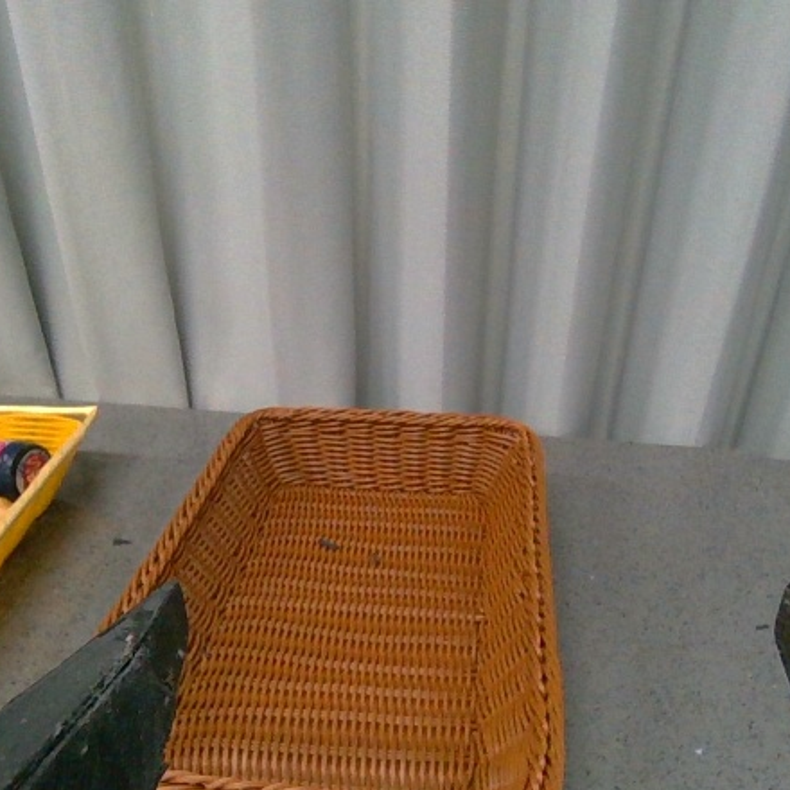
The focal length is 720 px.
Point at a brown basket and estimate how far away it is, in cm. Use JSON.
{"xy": [525, 719], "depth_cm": 35.4}
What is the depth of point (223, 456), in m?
0.540
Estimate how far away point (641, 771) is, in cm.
38.7
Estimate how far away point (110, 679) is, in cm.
7.7
